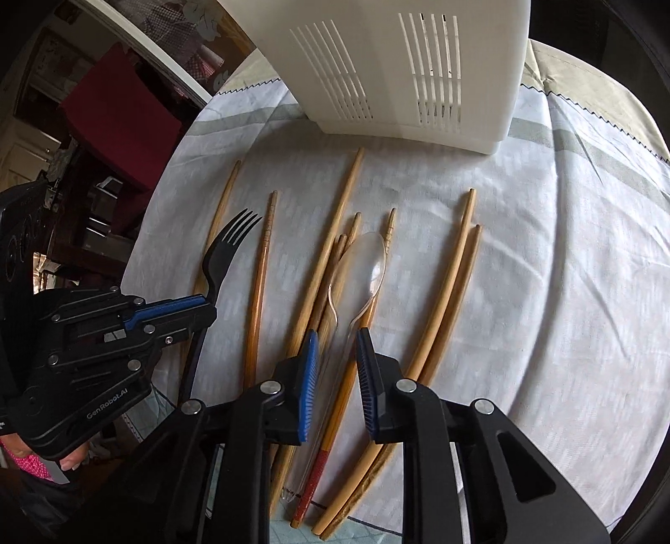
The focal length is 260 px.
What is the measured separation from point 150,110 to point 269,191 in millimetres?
1053

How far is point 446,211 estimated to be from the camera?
0.133 metres

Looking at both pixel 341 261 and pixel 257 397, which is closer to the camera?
pixel 257 397

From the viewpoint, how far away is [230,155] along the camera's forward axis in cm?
21.2

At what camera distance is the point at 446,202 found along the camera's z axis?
0.440 ft

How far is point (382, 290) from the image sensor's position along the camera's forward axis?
0.138m

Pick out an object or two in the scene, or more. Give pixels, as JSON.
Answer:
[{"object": "clear plastic spoon", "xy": [364, 268]}, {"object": "cabinet", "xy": [27, 166]}]

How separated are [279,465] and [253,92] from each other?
35.5cm

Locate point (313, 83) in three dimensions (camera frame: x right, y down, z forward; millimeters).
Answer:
(-11, -114, 121)

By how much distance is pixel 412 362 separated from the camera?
12.0 centimetres

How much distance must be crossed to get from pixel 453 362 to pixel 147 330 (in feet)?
0.529

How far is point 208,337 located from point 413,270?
15.0cm

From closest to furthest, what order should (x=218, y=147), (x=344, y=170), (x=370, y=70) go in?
1. (x=370, y=70)
2. (x=344, y=170)
3. (x=218, y=147)

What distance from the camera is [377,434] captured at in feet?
0.221

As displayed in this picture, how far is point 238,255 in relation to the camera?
7.03 inches

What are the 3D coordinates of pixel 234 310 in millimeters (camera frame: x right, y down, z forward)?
(-69, 24, 170)

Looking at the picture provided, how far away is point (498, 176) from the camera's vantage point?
12.5 cm

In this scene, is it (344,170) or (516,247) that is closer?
(516,247)
